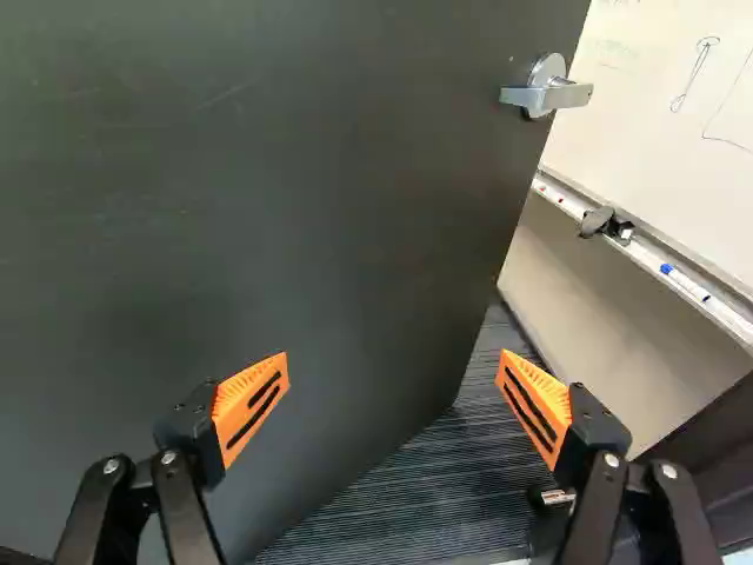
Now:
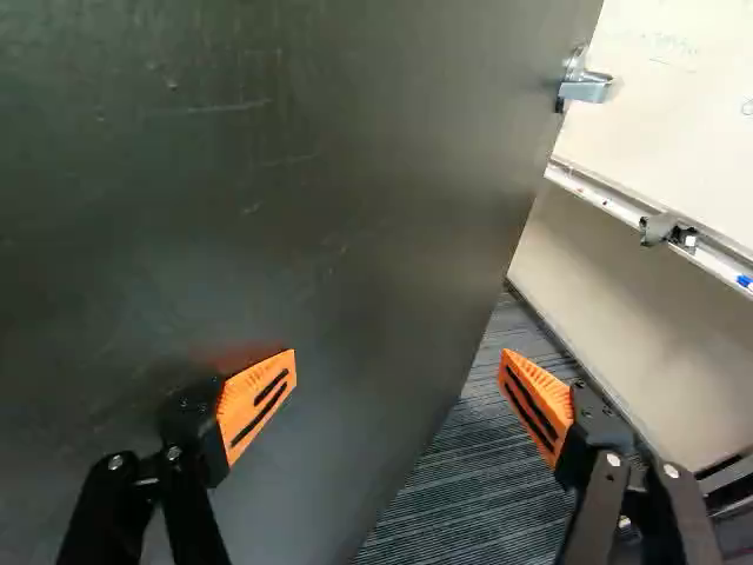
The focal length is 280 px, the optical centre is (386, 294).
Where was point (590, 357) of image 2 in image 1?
[557, 352]
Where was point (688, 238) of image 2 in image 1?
[625, 231]
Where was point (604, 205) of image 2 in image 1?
[559, 202]
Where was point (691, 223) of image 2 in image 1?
[628, 216]
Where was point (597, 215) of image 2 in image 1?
[567, 215]
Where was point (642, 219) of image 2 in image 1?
[585, 213]
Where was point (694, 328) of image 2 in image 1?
[641, 321]
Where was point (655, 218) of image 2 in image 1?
[596, 211]
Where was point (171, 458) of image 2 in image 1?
on the gripper
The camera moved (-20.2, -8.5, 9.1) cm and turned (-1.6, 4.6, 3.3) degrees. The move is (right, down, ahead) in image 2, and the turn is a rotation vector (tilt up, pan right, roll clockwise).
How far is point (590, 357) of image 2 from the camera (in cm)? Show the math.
In image 1: (557, 352)
Lens distortion: small
With the camera's turn undone = (557, 352) rotated by (1.6, -4.6, -3.3) degrees = (529, 333)
Parallax in x = 529 - 590 = -61 px
Pixels from centre = 529 - 386 = 143 px
Depth = (focal length * move right - pixels from centre * move ahead) / parallax = (280 * (-20.2) - 143 * 9.1) / (-61) = (-5656 - 1301.3) / (-61) = -6957.3 / (-61) = 114.1 cm
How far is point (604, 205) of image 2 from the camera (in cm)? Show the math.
In image 1: (559, 202)
Lens distortion: small
With the camera's turn undone = (559, 202) rotated by (1.6, -4.6, -3.3) degrees = (525, 189)
Parallax in x = 525 - 604 = -79 px
Pixels from centre = 525 - 386 = 139 px
Depth = (focal length * move right - pixels from centre * move ahead) / parallax = (280 * (-20.2) - 139 * 9.1) / (-79) = (-5656 - 1264.9) / (-79) = -6920.9 / (-79) = 87.6 cm
